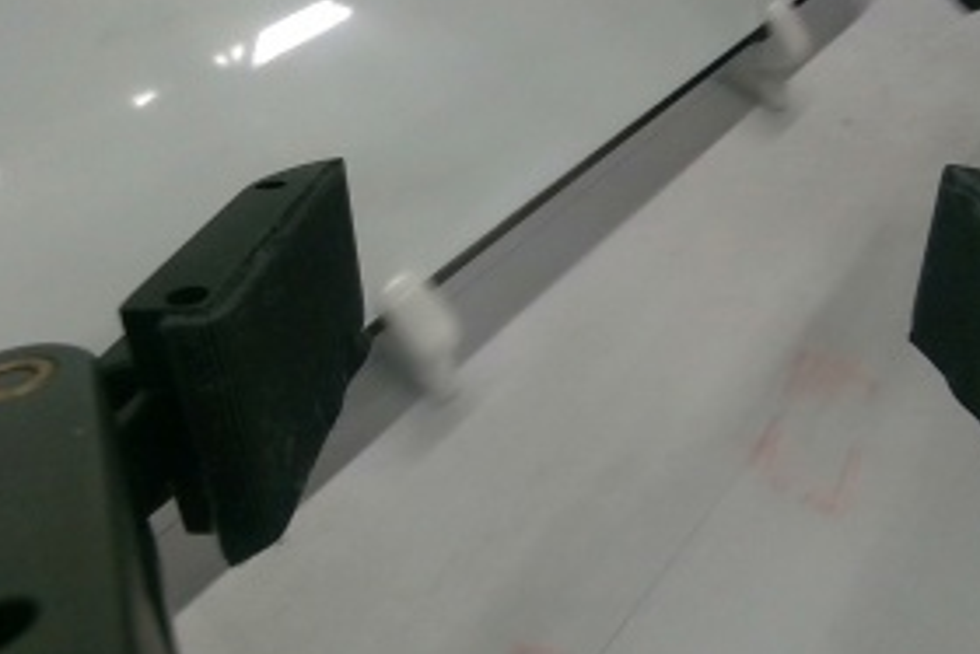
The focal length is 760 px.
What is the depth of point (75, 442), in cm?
6.0
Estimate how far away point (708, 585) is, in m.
0.18
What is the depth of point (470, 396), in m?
0.20
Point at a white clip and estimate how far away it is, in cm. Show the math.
Position in the image: (421, 323)
Edge pixels: (386, 335), (460, 335)
Apparent size = 460 - 386 = 74 px
Actual size ≈ 1.7 cm
Depth = focal length × actual size / apparent size = 760 × 1.7 / 74 = 17.5 cm
